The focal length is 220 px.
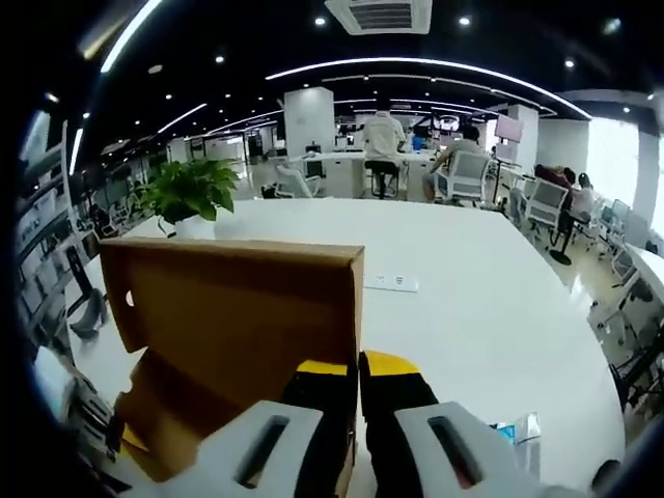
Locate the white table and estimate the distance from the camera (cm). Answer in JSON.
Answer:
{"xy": [488, 311], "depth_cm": 35.5}

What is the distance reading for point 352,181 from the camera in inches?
119.61

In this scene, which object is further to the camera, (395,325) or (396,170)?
(396,170)

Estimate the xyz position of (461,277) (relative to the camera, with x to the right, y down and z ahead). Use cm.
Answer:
(25.8, 5.6, 45.6)

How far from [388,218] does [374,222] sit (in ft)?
0.22

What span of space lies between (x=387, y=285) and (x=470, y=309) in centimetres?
17.9

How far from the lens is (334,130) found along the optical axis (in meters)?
5.06

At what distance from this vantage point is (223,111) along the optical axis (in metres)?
4.34

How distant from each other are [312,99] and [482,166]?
4.49m

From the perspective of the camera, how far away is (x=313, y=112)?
4.56 metres

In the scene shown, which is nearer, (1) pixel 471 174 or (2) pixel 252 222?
(2) pixel 252 222

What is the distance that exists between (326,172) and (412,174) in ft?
4.12

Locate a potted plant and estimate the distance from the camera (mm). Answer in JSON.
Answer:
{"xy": [186, 191], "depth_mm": 503}

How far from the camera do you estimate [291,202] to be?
3.285 ft

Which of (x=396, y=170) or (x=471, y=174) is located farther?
(x=396, y=170)

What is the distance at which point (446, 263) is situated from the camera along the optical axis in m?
0.51

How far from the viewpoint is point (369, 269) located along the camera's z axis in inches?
19.77

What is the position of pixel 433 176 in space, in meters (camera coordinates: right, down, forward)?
(1.030, -0.933, 2.426)

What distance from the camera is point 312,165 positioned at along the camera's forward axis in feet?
10.66

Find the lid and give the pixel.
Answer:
(234, 311)
